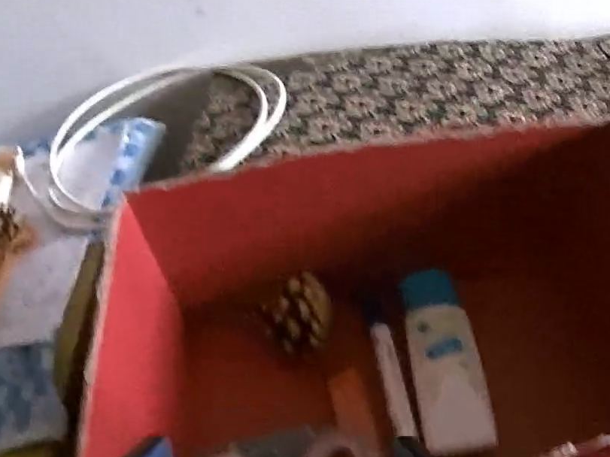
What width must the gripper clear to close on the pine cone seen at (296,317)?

approx. 4.0 cm

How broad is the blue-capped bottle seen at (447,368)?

approx. 4.0 cm

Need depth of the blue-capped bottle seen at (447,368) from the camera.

approx. 30.5 cm

